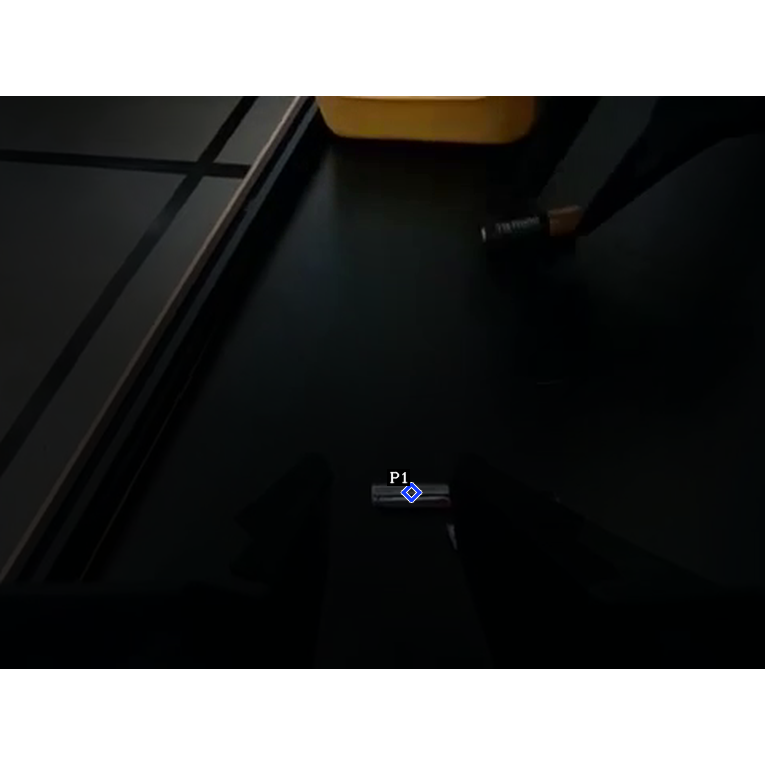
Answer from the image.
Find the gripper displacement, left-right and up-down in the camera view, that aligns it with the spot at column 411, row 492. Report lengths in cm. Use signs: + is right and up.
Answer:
[+2.0, -5.5]
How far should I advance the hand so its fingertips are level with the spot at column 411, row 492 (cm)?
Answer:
8.3
